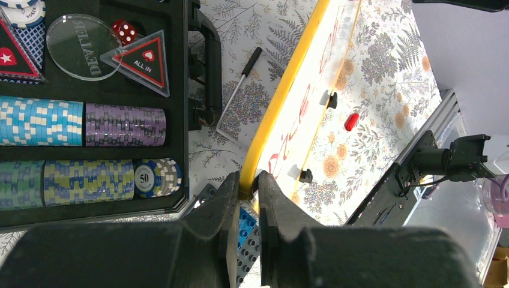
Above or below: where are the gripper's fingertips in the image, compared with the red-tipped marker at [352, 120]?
below
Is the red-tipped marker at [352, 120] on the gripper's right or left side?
right
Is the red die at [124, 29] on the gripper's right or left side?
left
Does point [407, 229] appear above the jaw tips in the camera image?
no
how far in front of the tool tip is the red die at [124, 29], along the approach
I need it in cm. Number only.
16.6
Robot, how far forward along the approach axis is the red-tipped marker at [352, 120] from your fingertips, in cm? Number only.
28.2
